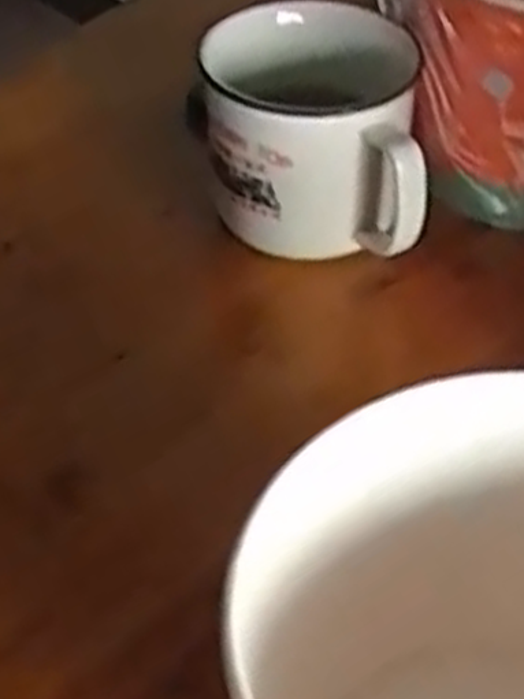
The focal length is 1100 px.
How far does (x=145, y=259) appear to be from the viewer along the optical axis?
0.572 metres

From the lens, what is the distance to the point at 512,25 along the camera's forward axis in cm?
49.8

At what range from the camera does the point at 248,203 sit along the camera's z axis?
21.55 inches

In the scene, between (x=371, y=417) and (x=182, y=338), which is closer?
(x=371, y=417)

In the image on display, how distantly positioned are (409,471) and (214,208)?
1.015 feet

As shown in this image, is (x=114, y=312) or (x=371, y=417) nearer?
(x=371, y=417)

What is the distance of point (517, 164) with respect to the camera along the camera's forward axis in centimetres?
55.1

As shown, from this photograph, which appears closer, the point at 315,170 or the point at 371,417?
the point at 371,417

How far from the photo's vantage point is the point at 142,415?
1.626ft

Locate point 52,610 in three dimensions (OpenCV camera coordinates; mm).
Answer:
(-82, 102, 426)

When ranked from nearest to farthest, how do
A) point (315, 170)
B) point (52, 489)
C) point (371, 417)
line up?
point (371, 417) → point (52, 489) → point (315, 170)

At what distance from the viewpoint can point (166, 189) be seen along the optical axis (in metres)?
0.599

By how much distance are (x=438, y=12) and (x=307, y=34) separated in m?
0.073

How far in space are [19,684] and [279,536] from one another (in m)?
0.161

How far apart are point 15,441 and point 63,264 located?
11.8cm

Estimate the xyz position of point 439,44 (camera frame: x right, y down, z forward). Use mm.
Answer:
(85, -145, 527)

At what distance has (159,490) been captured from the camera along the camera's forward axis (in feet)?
1.520

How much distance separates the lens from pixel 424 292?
547 millimetres

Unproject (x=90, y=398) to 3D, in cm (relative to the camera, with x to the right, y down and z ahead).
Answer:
(-7.8, 2.3, 50.6)

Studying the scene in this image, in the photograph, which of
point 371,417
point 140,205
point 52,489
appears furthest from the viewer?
point 140,205

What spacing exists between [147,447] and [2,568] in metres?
0.081

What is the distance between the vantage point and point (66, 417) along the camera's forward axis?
0.494 m

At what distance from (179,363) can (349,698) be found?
205 mm
